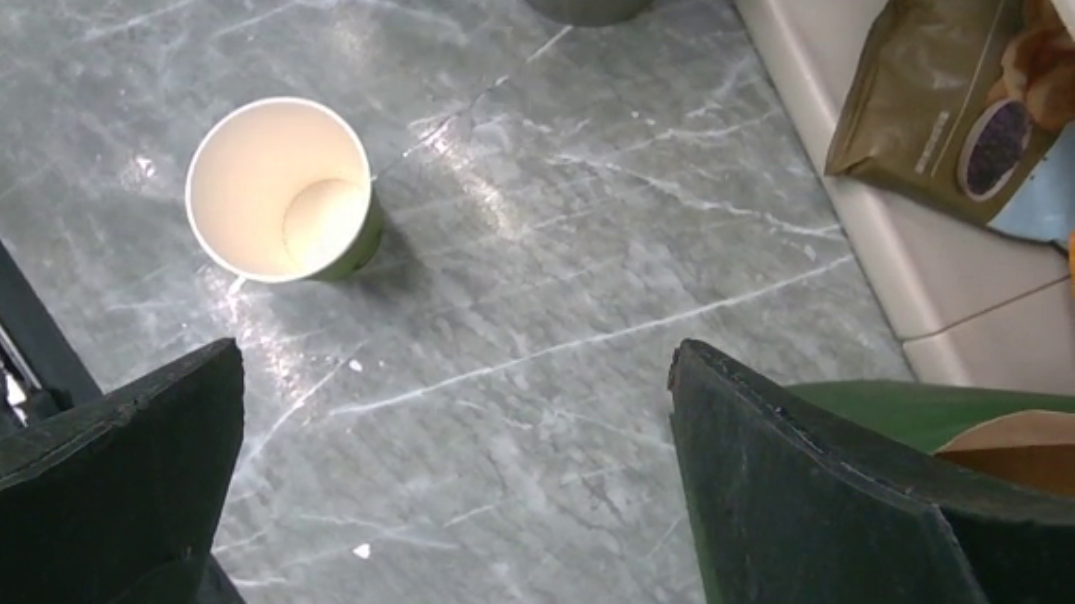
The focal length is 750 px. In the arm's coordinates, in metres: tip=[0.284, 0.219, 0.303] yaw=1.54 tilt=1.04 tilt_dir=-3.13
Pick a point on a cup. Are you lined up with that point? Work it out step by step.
Cup: at (278, 191)
Spot straight below the gripper: (513, 373)
Gap right in the image: about -0.135 m
Gap up in the image: about 0.104 m
Image right, in the arm's axes = (cos(yaw), sin(yaw)) = (cos(1.54), sin(1.54)) = (0.031, 1.000)
Image up, in the arm's axes = (-sin(yaw), cos(yaw)) = (-1.000, 0.031)
Move = gap right * image right + gap up * image up = -0.135 * (0.031, 1.000) + 0.104 * (-1.000, 0.031) = (-0.108, -0.132) m
Goal = tip + move = (0.284, 0.219) + (-0.108, -0.132) = (0.176, 0.087) m
Distance to move = sqrt((-0.108)^2 + (-0.132)^2) = 0.171 m
Lined up (within 0.02 m)? 0.171 >= 0.02, so no
